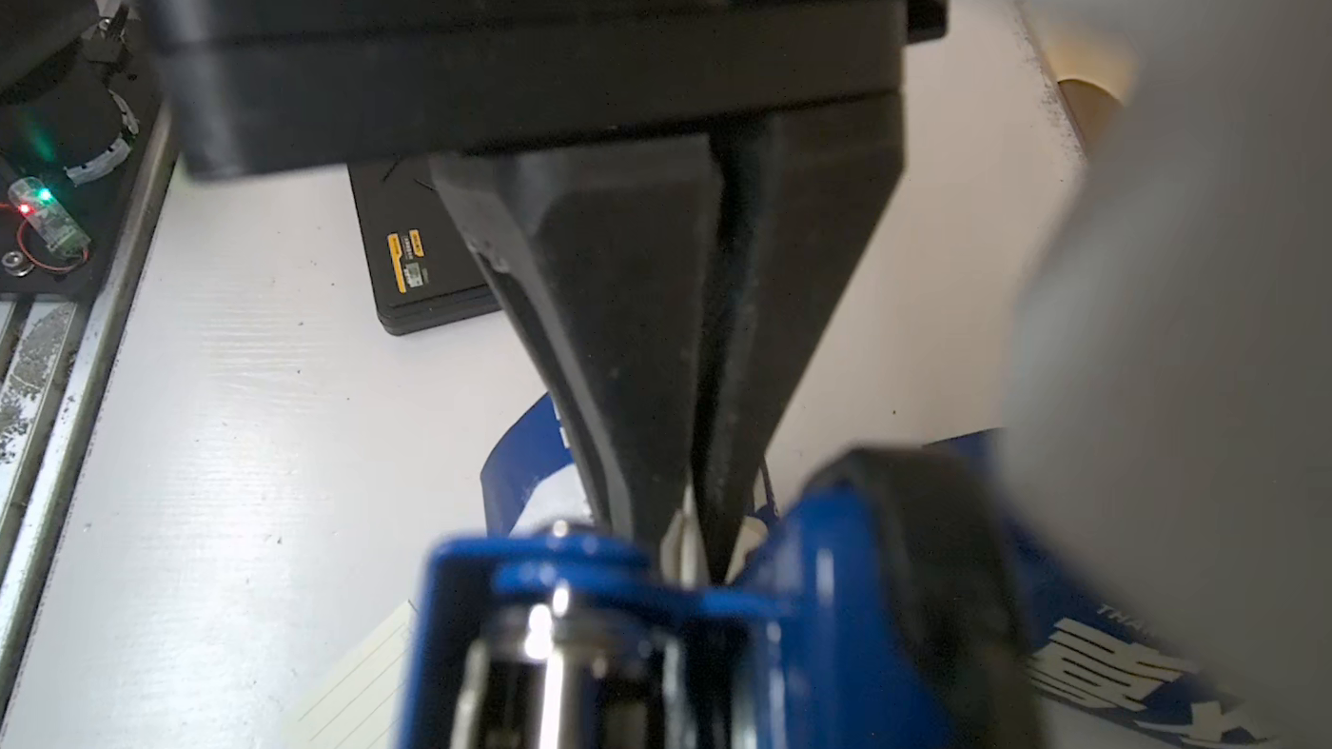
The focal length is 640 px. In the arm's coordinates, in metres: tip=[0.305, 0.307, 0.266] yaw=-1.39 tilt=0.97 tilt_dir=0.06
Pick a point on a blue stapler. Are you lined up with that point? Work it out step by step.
Blue stapler: pixel (680, 698)
Where the gripper would land if it went straight down: (535, 683)
Offset right in the picture ~ -0.004 m
Offset up in the picture ~ -0.001 m
Picture right, in the arm's axes = (cos(yaw), sin(yaw)) = (cos(-1.39), sin(-1.39)) = (0.180, -0.984)
Picture up, in the arm's axes = (-sin(yaw), cos(yaw)) = (0.984, 0.180)
Move = offset right * picture right + offset up * picture up = -0.004 * (0.180, -0.984) + (-0.001) * (0.984, 0.180) = (-0.002, 0.004) m
Target = tip + move = (0.305, 0.307) + (-0.002, 0.004) = (0.303, 0.311) m
Length of the move = sqrt((-0.002)**2 + 0.004**2) = 0.004 m
Lined up (within 0.02 m)? 0.004 < 0.02, so yes
